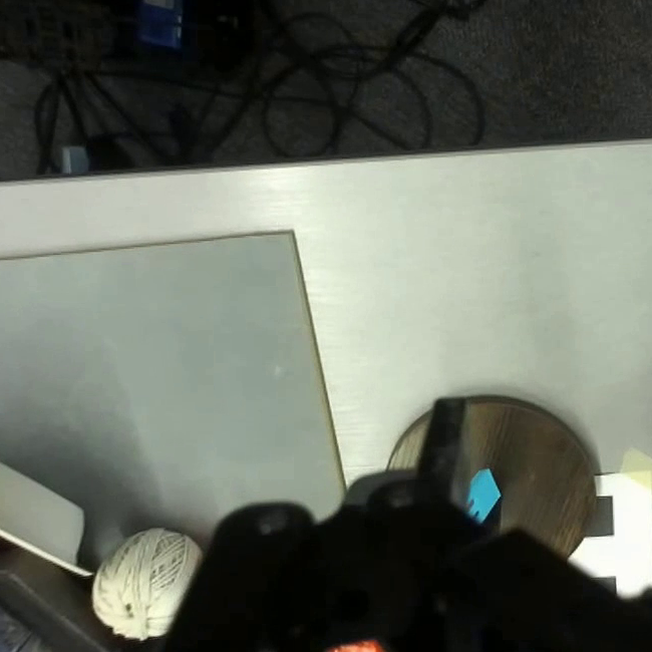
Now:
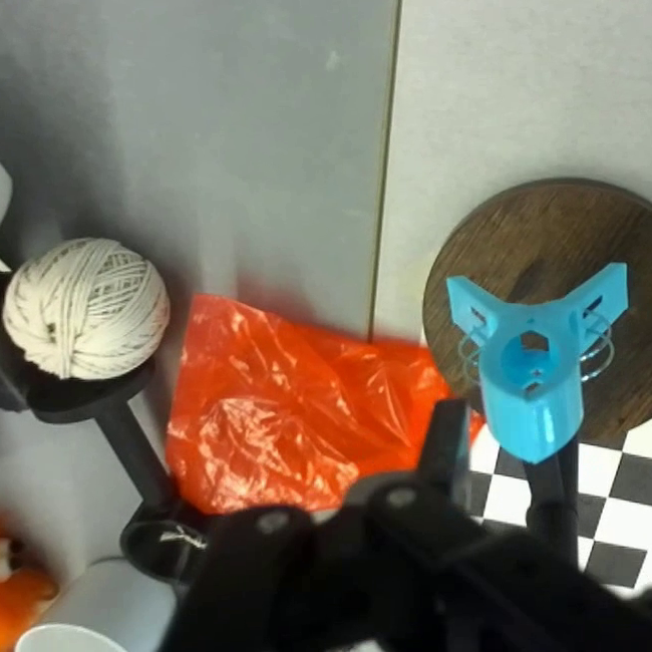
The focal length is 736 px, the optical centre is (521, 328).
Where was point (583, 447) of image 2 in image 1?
hidden
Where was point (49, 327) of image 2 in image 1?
[127, 607]
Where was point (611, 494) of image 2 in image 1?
hidden
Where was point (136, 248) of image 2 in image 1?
[175, 527]
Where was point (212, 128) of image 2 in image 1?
[209, 434]
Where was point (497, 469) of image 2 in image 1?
hidden
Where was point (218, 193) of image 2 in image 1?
[223, 474]
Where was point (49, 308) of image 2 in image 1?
[125, 594]
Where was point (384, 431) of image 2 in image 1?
hidden
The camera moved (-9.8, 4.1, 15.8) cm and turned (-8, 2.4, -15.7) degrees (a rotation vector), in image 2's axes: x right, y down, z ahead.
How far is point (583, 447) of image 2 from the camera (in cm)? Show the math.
In image 1: hidden, so can't triangulate
Estimated depth ≈ 48.1 cm
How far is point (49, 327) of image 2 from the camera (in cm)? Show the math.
In image 1: (127, 607)
Lens distortion: small
With the camera's turn undone = (127, 607) rotated by (8, -2.4, 15.7) degrees = (53, 383)
Parallax in y = 383 - 327 = 56 px
Pixels from centre = 383 - 328 = 55 px
Depth = (focal length · move down - pixels from centre · move ahead) / parallax = (736 · 4.1 - 55 · 15.8) / 56 = (3017.6 - 869) / 56 = 2148.6 / 56 = 38.4 cm
